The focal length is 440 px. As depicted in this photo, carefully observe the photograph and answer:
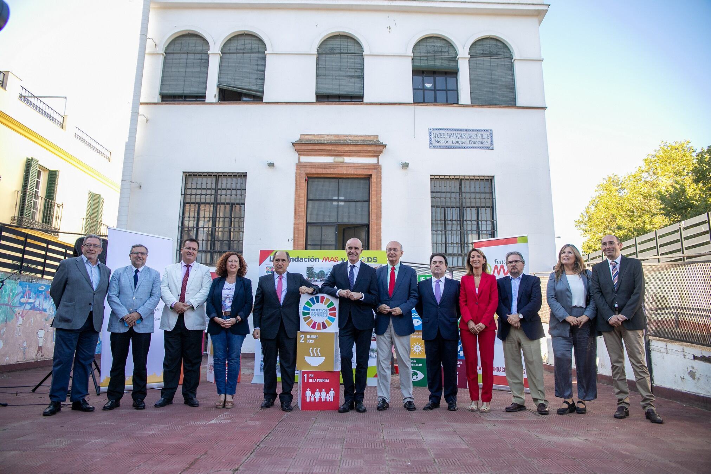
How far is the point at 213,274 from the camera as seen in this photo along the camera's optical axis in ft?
36.1

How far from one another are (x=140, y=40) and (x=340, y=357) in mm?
12035

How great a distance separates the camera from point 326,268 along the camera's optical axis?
770 cm

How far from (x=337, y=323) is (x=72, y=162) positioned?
62.5ft

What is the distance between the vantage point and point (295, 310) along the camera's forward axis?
19.2 feet

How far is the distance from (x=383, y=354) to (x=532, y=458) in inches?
94.4

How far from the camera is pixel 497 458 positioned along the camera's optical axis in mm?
3508

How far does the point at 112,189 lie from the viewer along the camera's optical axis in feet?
76.6

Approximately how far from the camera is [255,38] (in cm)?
1327

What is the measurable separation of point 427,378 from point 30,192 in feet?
56.1

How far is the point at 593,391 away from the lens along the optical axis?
5402 mm

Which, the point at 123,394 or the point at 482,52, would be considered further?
the point at 482,52

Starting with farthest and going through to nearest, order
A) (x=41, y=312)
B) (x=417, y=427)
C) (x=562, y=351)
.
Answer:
(x=41, y=312), (x=562, y=351), (x=417, y=427)

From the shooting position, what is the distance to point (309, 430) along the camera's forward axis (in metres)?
4.45

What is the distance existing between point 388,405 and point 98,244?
4260 millimetres

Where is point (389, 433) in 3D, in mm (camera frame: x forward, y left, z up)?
(4340, -330, -1919)

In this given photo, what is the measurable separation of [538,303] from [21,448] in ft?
18.1

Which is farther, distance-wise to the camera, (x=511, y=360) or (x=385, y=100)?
(x=385, y=100)

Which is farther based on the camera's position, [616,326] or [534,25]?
[534,25]

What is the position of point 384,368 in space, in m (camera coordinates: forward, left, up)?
(5.62, -0.37, -1.67)

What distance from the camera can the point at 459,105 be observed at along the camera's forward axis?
12648 mm

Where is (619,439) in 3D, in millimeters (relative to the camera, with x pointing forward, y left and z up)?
(4137, -2459, -1888)

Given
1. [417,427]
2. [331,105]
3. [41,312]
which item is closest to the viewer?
[417,427]
